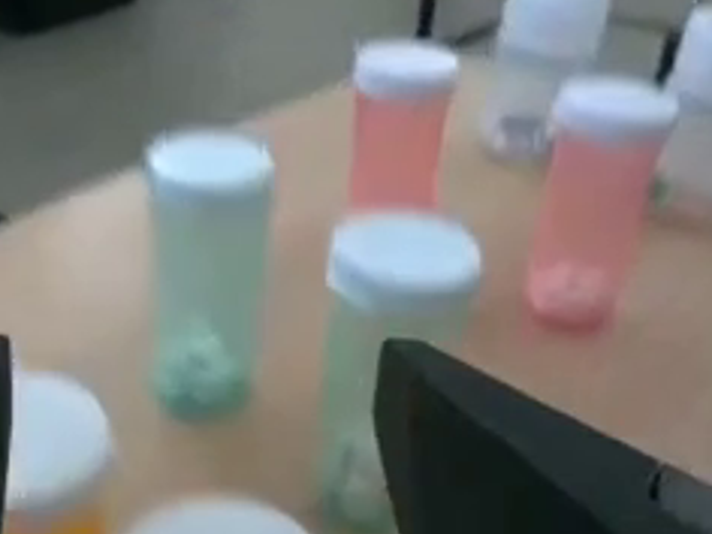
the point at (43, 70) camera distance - 115.9 in
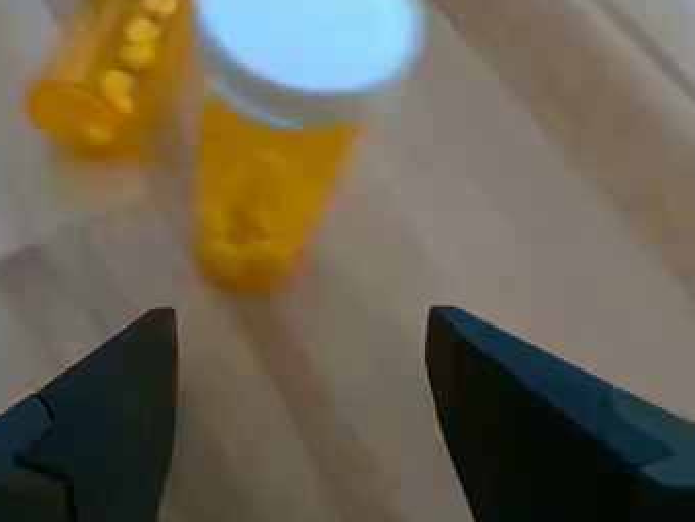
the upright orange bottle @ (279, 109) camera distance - 3.0 in
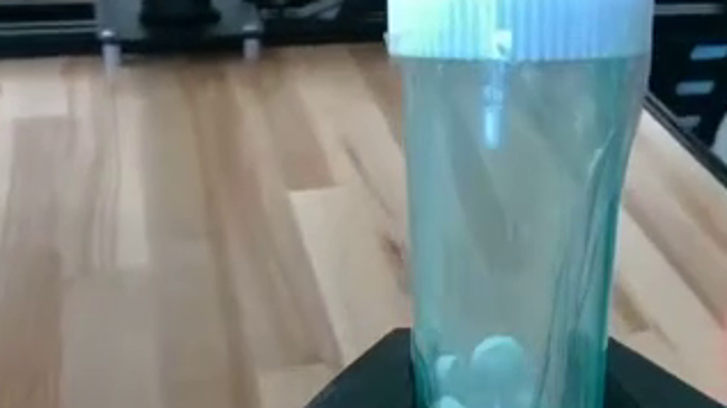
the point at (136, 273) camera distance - 16.8 in
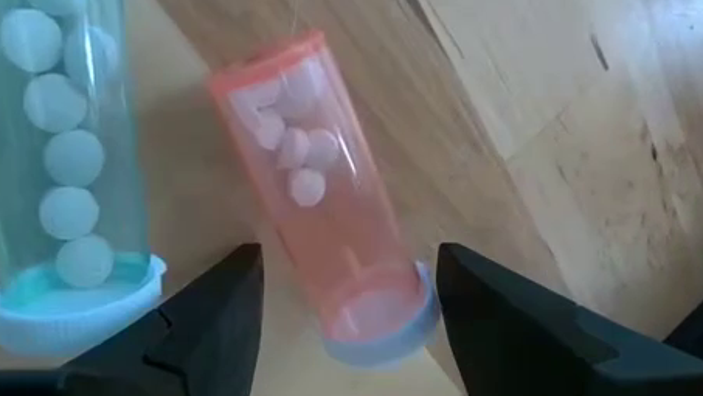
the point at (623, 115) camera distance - 5.6 in
